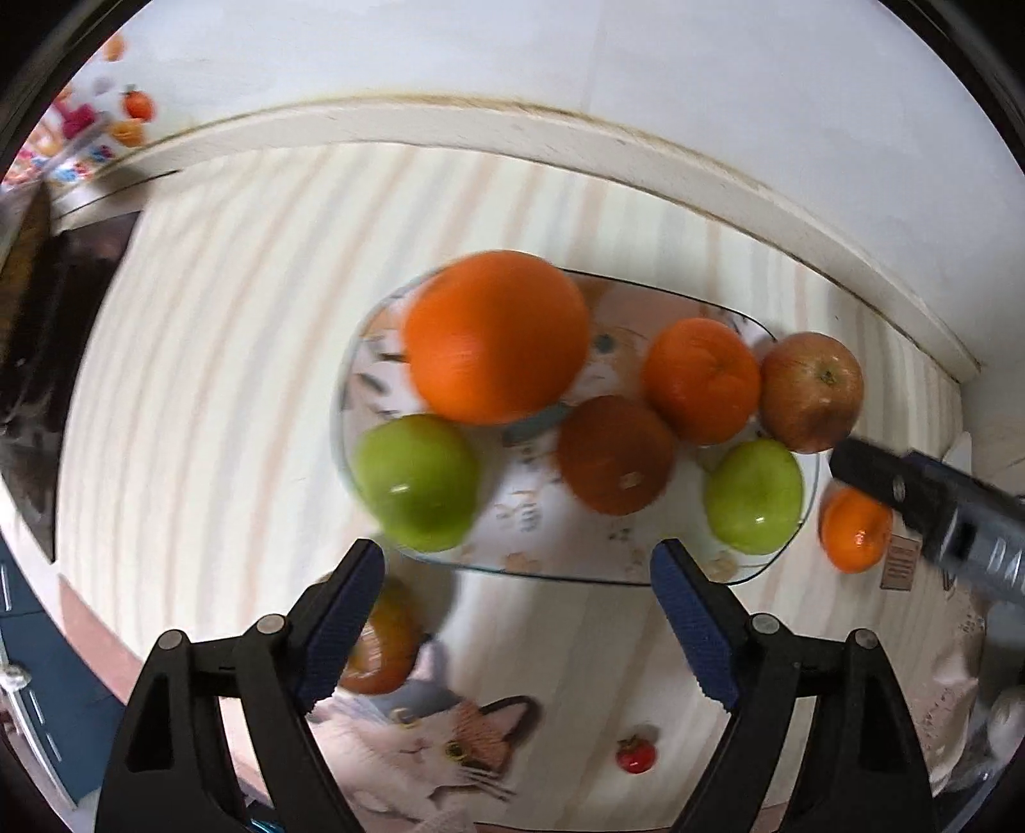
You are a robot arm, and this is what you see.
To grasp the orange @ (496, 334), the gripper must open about 3.0 in.
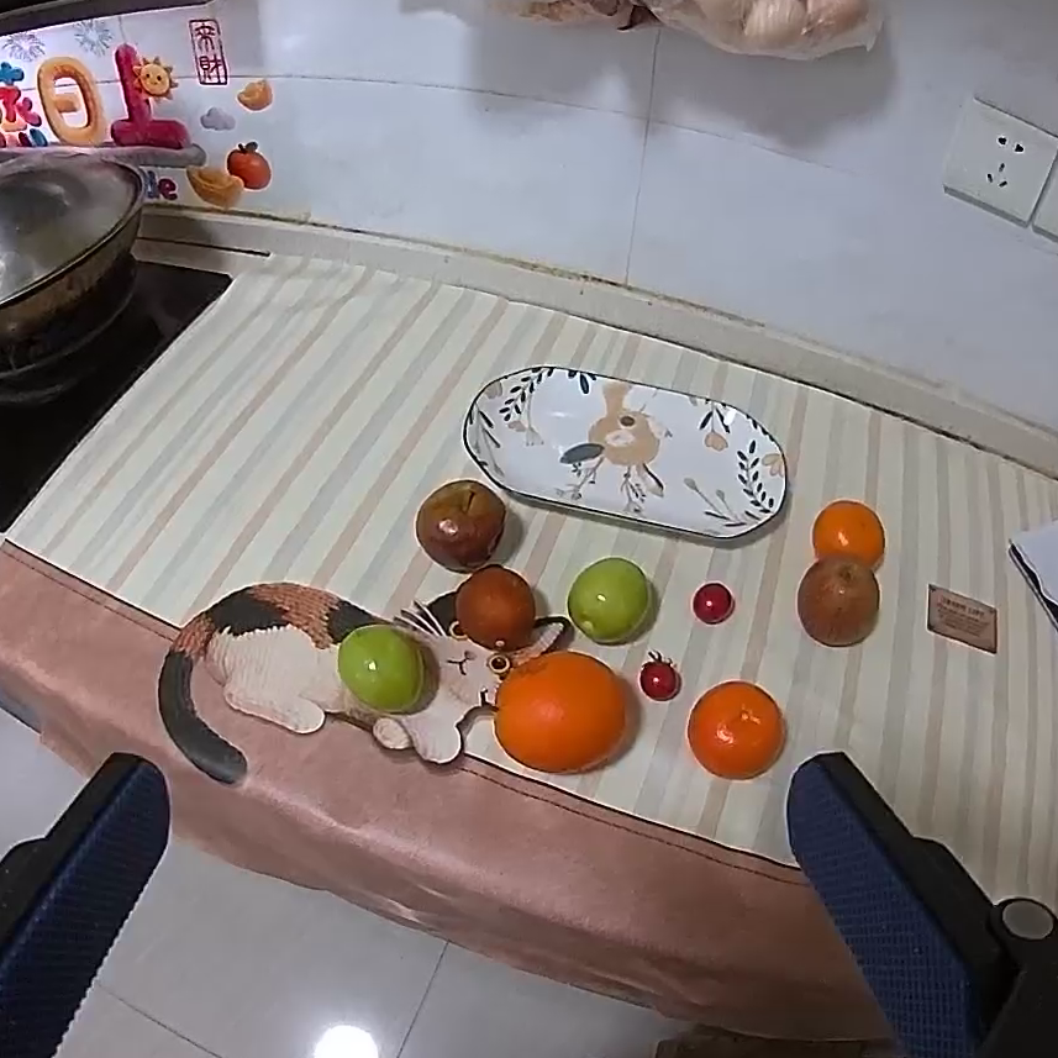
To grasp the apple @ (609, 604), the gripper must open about 2.4 in.
